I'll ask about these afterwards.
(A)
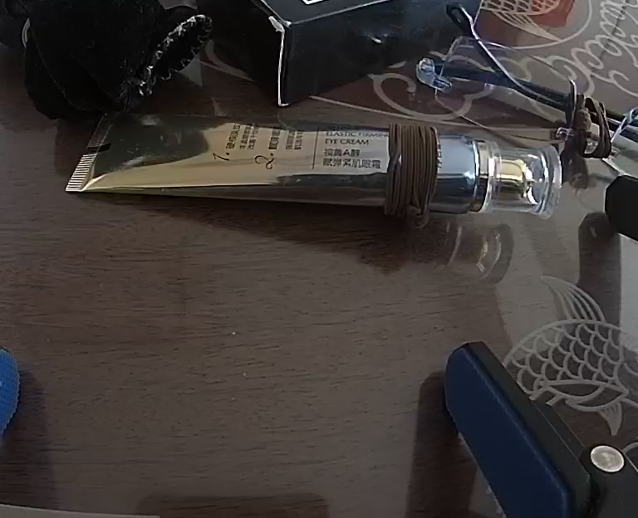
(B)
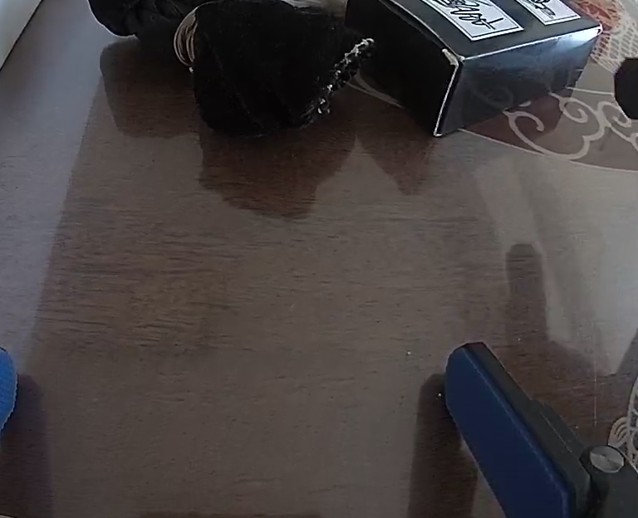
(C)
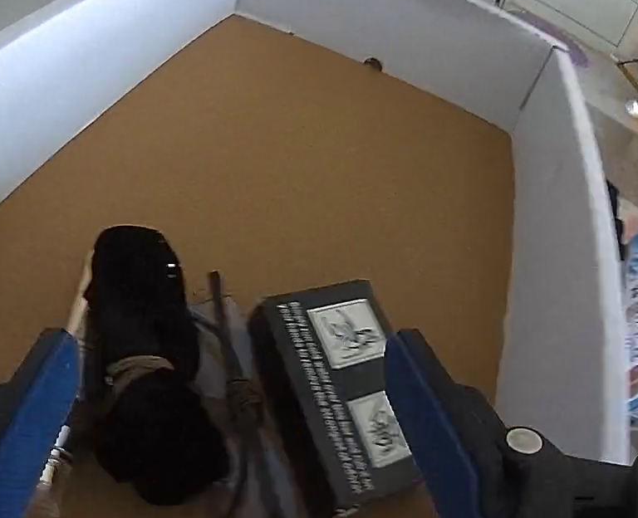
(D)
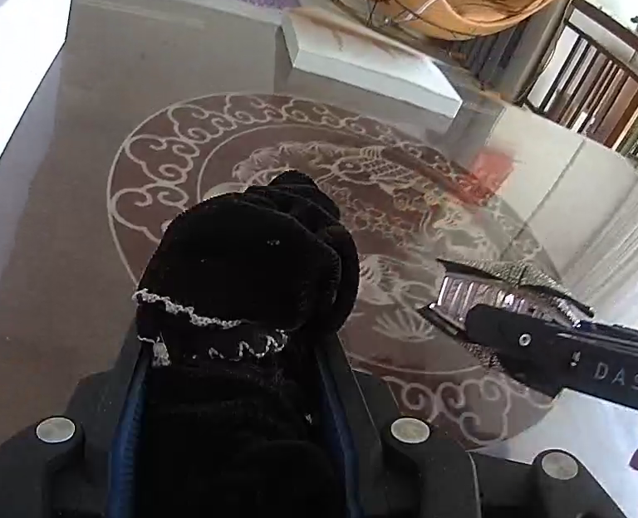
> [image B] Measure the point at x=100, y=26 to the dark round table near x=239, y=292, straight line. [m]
The distance is about 0.141m.
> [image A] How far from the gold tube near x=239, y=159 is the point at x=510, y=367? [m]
0.090m
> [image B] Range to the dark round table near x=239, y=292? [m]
Depth: 0.127m.
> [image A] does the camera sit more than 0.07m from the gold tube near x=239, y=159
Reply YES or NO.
YES
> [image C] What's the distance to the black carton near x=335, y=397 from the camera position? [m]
Depth: 0.202m.
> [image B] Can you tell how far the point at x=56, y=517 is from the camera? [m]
I'd estimate 0.089m.
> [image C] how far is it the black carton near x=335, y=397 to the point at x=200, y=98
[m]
Best guess: 0.241m.
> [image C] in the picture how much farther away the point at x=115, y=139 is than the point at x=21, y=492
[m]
It's 0.229m deeper.
